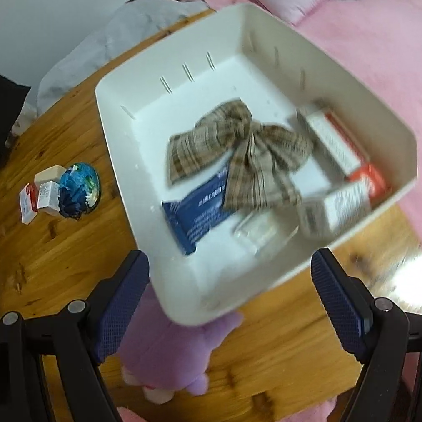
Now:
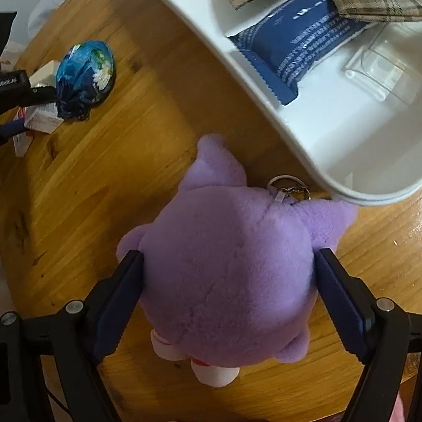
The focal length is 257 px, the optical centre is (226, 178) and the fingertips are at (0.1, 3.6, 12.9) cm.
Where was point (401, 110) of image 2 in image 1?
[263, 262]
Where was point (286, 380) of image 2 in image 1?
[199, 404]
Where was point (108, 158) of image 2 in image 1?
[91, 253]
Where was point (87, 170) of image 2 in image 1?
[76, 255]
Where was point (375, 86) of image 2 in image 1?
[252, 244]
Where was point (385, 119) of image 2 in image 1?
[251, 268]
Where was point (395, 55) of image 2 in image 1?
[273, 220]
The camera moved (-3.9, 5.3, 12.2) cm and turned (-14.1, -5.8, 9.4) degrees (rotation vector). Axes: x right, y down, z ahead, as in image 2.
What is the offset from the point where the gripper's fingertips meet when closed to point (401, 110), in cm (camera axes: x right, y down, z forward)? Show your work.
In image 1: (263, 262)
Lens distortion: too large to triangulate
Estimated depth ~ 12.8 cm
Right of the camera ~ 10.8 cm
Down from the camera ~ -4.2 cm
From the fingertips = (right, down, depth) - fingertips = (10.8, -4.2, 12.8) - (0.1, 3.6, 12.9) = (10.7, -7.8, -0.1) cm
Would the fingertips close on that exact spot? no
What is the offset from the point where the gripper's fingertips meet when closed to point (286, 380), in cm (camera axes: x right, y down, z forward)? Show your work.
In image 1: (199, 404)
Lens distortion: too large to triangulate
Estimated depth ~ 15.4 cm
Right of the camera ~ 4.8 cm
Down from the camera ~ 16.1 cm
From the fingertips = (right, down, depth) - fingertips = (4.8, 16.1, 15.4) - (0.1, 3.6, 12.9) = (4.7, 12.5, 2.5) cm
Would the fingertips close on that exact spot? no
